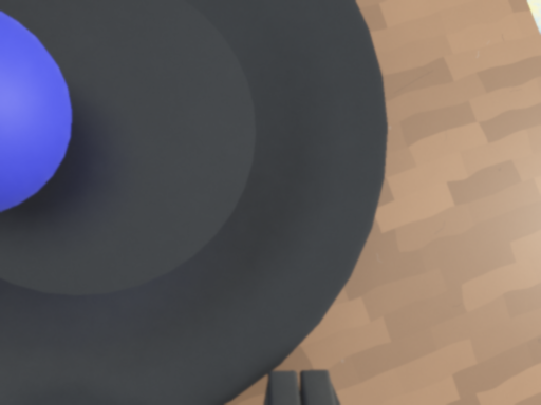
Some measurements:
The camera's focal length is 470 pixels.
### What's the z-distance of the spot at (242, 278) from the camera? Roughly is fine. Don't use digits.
eighteen centimetres

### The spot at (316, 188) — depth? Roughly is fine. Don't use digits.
eighteen centimetres

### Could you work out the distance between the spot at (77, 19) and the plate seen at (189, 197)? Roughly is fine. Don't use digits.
eight centimetres

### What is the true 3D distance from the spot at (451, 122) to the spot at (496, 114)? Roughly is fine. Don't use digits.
two centimetres

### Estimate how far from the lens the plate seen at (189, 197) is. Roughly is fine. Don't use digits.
eighteen centimetres

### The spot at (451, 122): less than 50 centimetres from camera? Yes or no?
yes

